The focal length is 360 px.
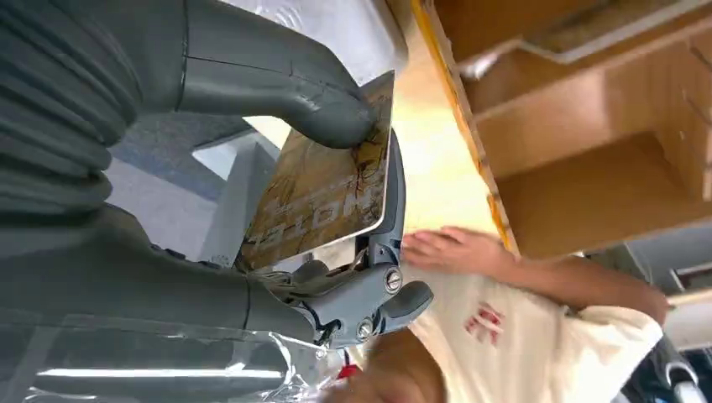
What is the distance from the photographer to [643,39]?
0.142 m

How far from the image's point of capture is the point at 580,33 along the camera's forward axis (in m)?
0.126

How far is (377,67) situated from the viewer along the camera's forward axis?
211 millimetres

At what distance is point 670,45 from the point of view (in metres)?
0.168

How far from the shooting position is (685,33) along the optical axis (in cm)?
13.7

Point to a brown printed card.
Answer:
[327,185]
